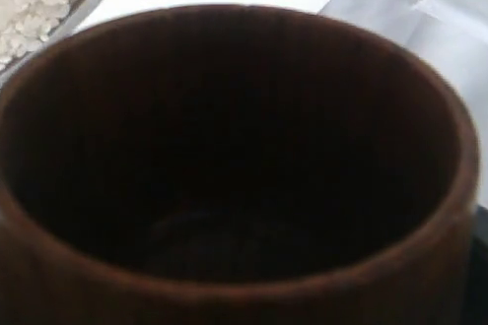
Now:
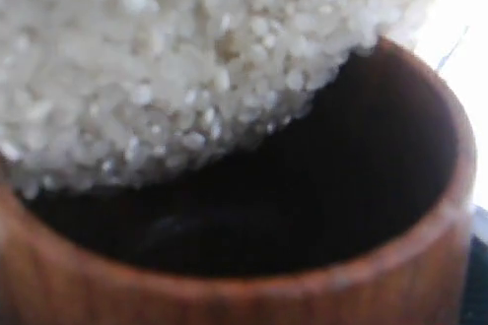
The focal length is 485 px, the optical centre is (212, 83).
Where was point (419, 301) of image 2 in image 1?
on the gripper
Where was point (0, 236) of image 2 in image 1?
moved
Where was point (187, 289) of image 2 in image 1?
moved
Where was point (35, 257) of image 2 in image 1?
on the gripper
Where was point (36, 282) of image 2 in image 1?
on the gripper
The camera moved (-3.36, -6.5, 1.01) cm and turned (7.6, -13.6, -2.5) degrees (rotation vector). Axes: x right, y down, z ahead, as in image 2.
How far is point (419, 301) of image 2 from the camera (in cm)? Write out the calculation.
Same point in image 1: it moves with the camera, so can't triangulate
Estimated depth ≈ 6.3 cm
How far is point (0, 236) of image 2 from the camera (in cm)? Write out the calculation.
Same point in image 1: it moved, so can't triangulate
Estimated depth ≈ 6.4 cm
